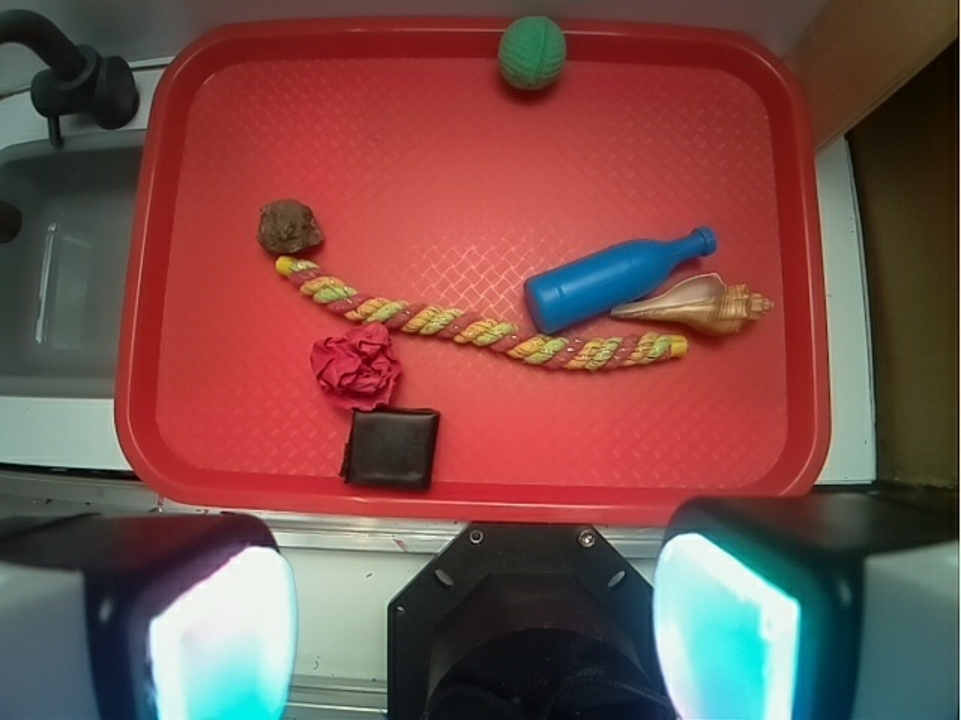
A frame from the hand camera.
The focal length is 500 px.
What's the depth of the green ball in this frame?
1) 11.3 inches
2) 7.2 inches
1) 11.3 inches
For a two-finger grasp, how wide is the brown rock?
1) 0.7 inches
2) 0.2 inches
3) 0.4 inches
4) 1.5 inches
4) 1.5 inches
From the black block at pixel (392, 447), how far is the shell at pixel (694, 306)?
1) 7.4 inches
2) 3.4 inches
1) 7.4 inches
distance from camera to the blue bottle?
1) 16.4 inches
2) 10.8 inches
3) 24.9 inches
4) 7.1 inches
2) 10.8 inches
